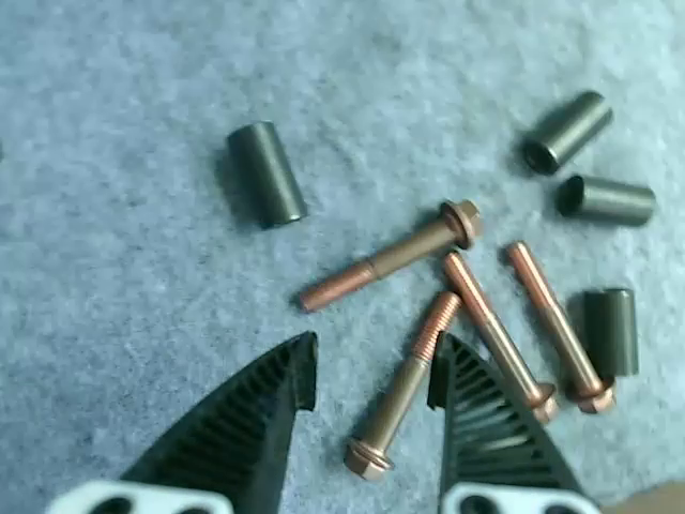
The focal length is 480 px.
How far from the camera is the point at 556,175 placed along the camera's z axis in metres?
0.203

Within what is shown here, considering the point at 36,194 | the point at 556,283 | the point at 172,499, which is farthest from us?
the point at 556,283

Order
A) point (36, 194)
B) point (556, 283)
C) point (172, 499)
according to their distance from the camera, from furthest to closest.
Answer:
point (556, 283) → point (36, 194) → point (172, 499)

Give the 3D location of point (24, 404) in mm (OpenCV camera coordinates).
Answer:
(-107, 47, 156)

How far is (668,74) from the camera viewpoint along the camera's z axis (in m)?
0.217

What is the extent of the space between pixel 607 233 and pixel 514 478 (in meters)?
0.159

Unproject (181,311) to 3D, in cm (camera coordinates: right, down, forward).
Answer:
(-6.0, 1.9, 16.8)

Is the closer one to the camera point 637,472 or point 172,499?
point 172,499

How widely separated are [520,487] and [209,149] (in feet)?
0.466

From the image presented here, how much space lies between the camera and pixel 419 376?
0.592 ft

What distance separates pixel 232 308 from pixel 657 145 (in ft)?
0.643

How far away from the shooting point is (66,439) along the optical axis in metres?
0.159

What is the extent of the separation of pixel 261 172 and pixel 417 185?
0.063 meters

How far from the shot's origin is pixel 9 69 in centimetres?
15.5

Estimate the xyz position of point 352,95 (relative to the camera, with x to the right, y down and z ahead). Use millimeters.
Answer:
(-1, -61, 182)

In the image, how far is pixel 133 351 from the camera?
0.538 feet

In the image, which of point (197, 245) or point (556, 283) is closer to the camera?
point (197, 245)

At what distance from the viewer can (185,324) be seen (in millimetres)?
168

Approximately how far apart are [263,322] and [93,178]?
0.075m

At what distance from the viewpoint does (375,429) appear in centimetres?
17.5

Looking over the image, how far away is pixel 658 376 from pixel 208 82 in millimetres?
224

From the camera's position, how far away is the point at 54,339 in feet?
0.520

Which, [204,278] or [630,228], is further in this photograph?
[630,228]
